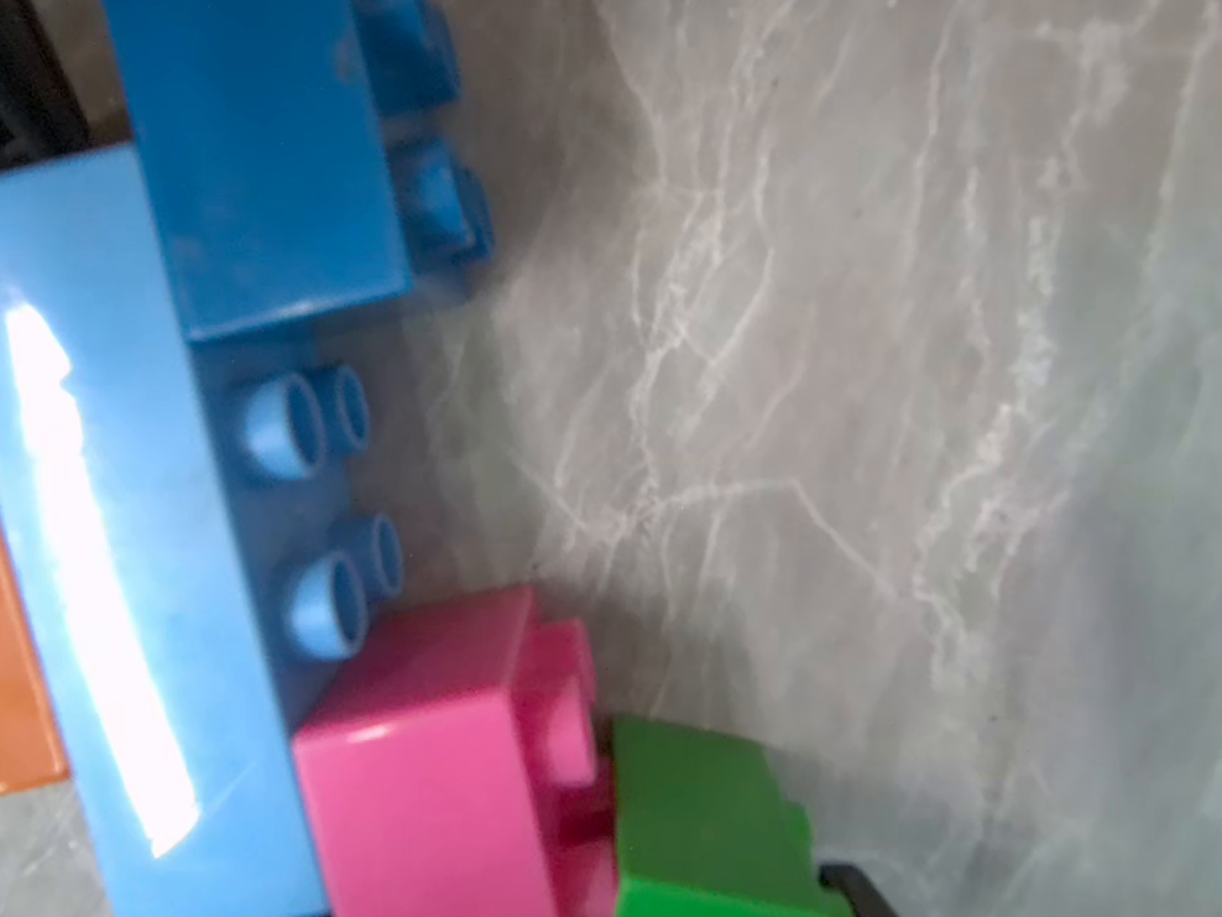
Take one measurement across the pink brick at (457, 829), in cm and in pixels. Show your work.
Actual size ≈ 2.9 cm
Edge pixels: (318, 853), (610, 804)
Size in the image = √((610 - 318)² + (853 - 804)²) = 296 px
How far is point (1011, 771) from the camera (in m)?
0.106
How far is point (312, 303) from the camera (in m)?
0.067
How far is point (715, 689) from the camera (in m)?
0.104
